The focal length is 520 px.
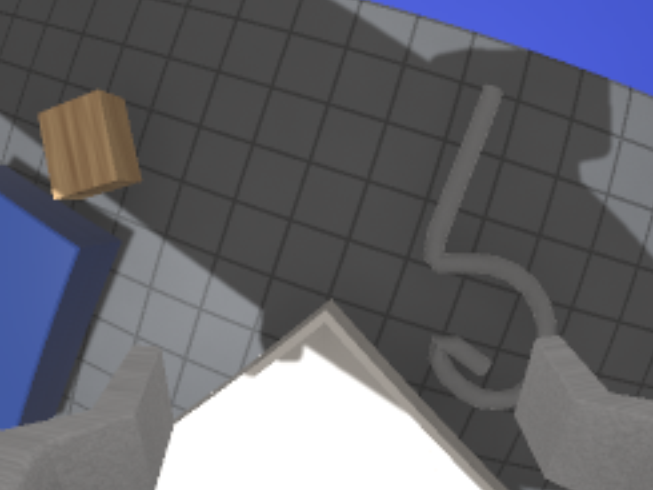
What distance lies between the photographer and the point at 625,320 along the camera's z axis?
0.539 ft

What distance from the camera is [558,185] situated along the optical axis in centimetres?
16.2

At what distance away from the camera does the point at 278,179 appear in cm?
17.2

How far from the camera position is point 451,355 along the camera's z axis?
0.167 meters

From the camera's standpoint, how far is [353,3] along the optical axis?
6.41 inches

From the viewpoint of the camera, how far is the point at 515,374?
0.170 meters

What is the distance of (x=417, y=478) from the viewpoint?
174mm

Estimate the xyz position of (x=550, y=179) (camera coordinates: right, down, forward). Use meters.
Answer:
(0.075, -0.019, 0.162)

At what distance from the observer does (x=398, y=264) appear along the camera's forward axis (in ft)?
0.559
